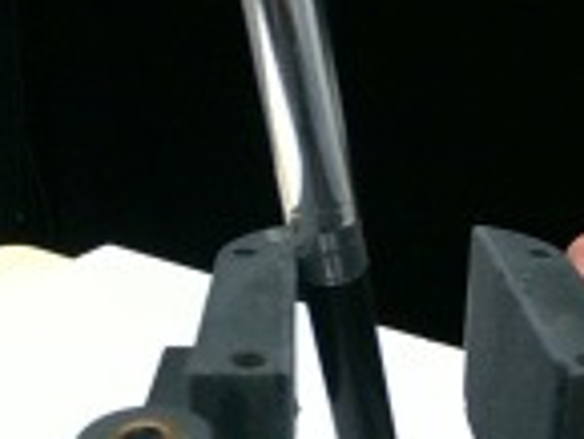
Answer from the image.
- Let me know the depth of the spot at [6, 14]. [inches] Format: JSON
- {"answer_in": 53.2}
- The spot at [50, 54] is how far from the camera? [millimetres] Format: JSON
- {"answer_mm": 1384}
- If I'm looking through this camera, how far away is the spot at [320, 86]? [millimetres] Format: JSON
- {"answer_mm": 81}
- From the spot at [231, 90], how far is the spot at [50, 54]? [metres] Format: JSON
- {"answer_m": 0.328}
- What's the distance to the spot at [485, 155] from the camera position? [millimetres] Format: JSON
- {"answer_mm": 1098}
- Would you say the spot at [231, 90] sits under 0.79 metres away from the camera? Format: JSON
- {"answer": false}
